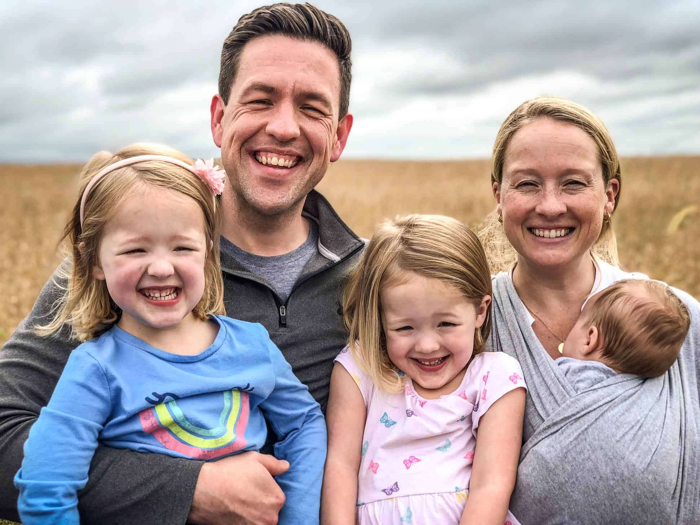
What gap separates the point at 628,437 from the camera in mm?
2398

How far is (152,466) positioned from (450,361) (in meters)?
1.17

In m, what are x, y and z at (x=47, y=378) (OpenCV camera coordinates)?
(-1.16, 0.45, 2.45)

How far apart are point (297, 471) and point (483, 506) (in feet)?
2.31

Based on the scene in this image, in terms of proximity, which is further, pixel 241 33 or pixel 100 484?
pixel 241 33

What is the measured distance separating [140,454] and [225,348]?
1.49 feet

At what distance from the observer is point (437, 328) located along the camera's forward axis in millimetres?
2471

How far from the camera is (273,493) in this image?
2.30m

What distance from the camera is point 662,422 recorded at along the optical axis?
2.47 metres

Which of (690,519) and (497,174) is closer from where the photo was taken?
(690,519)

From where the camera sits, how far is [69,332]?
2.48 m

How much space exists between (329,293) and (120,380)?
1.10 metres

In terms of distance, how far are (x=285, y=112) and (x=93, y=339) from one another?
1342 mm

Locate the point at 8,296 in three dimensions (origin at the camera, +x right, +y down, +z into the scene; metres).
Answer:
(-4.48, 0.44, 8.34)

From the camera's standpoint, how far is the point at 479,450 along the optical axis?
7.86 ft

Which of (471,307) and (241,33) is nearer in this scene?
(471,307)

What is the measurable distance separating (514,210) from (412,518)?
4.32 feet

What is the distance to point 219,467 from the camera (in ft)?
7.31

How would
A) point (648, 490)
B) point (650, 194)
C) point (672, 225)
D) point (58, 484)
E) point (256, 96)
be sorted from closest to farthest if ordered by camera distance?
point (58, 484), point (648, 490), point (256, 96), point (672, 225), point (650, 194)

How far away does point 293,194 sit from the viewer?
9.67ft

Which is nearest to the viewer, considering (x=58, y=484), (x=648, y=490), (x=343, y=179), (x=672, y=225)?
(x=58, y=484)

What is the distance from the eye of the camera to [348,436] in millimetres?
2559

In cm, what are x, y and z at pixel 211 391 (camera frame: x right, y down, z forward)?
(-48, 45, 220)
